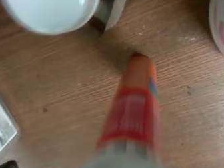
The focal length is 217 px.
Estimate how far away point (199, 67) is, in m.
0.18
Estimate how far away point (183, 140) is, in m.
0.21
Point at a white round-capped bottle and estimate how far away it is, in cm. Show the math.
Position in the image: (47, 1)
Edge pixels: (2, 4), (98, 4)
Size in the image = 98 - 2 = 96 px
Real size ≈ 3.1 cm
Depth = focal length · real size / size in the image = 217 · 3.1 / 96 = 7.0 cm
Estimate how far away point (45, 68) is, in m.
0.20
